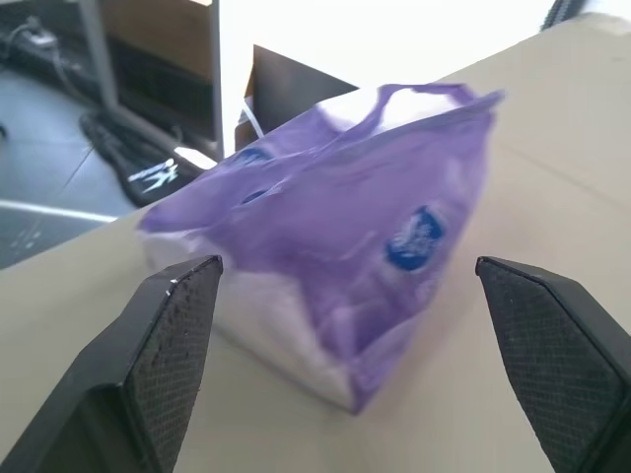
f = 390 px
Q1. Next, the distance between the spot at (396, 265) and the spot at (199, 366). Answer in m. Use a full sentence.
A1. distance from the spot at (396, 265) to the spot at (199, 366) is roughly 0.078 m

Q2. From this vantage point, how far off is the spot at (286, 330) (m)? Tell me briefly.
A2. The camera depth at the spot at (286, 330) is 0.124 m.

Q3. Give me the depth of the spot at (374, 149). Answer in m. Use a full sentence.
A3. From where the picture was taken, the spot at (374, 149) is about 0.127 m away.

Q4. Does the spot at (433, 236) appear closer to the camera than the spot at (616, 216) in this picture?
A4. yes

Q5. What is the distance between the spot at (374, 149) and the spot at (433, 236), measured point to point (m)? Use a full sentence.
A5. The distance separating the spot at (374, 149) and the spot at (433, 236) is roughly 0.045 m.

